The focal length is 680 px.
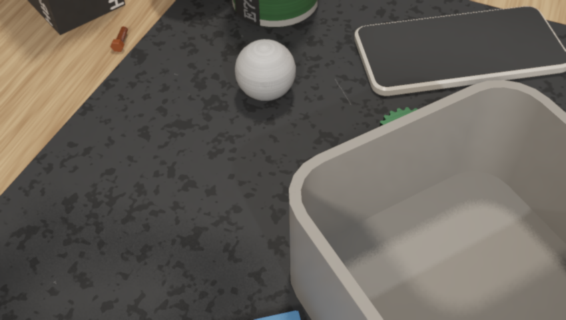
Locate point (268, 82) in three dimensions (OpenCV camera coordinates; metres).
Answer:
(-0.010, -0.053, 0.460)

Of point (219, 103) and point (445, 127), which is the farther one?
point (219, 103)

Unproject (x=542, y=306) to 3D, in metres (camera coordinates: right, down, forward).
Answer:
(0.145, 0.082, 0.379)

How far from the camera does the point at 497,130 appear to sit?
0.409m

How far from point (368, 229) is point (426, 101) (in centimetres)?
12.3

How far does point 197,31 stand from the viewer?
540 millimetres

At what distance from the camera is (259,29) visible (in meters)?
0.540

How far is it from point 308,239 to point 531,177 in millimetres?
163

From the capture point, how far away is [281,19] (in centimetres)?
52.7

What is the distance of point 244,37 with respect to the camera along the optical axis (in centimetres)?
53.4

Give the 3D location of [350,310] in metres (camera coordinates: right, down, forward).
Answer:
(0.031, 0.069, 0.309)

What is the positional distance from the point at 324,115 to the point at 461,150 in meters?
0.104

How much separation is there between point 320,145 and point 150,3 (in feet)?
0.693

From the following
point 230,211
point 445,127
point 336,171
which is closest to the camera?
point 336,171

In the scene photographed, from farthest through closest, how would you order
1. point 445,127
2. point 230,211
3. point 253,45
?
point 253,45, point 230,211, point 445,127

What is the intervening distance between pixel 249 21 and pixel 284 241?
203 mm

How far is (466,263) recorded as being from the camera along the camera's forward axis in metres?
0.397

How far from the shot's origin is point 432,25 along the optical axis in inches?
20.75

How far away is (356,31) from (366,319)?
287 millimetres

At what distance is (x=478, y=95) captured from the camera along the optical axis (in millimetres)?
383

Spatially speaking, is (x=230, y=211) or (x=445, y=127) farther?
(x=230, y=211)

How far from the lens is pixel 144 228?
420 millimetres
